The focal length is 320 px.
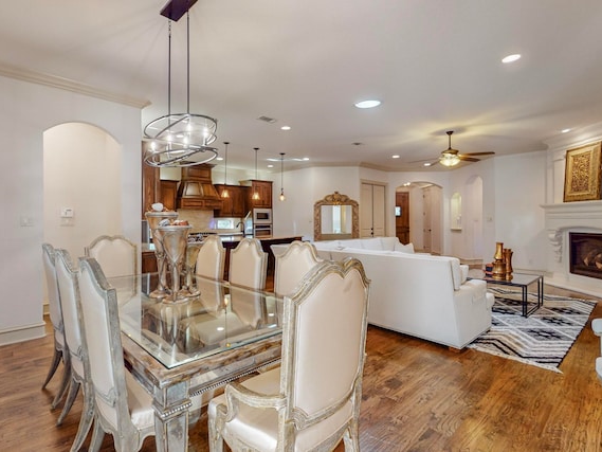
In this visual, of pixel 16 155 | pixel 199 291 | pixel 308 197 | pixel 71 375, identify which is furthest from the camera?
pixel 308 197

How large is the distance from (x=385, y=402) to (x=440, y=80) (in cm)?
297

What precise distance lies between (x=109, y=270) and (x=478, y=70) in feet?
13.2

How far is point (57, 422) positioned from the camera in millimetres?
1912

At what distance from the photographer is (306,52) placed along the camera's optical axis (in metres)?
2.64

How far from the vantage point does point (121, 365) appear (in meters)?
1.27

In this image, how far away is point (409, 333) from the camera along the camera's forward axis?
333 cm

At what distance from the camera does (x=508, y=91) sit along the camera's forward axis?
348 cm

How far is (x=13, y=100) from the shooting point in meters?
3.06

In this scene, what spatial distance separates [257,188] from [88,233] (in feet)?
15.5

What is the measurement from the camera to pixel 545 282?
6.07 metres

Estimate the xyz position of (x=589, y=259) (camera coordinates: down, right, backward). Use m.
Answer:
(0.57, 4.90, -5.41)

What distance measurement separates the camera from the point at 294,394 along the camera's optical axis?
108cm

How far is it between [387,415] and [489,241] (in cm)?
655

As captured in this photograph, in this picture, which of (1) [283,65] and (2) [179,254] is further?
(1) [283,65]

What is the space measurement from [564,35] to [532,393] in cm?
265

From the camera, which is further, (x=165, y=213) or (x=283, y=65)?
(x=283, y=65)

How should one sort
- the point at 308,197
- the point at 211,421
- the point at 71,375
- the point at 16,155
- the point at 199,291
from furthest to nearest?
the point at 308,197, the point at 16,155, the point at 199,291, the point at 71,375, the point at 211,421

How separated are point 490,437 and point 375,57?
2845 millimetres

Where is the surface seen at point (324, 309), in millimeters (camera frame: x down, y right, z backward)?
(290, 81, -1108)

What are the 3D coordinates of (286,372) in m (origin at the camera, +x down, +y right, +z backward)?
(0.49, -0.05, -1.07)

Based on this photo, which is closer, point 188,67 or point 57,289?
point 57,289

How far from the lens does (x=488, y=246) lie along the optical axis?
7359 millimetres
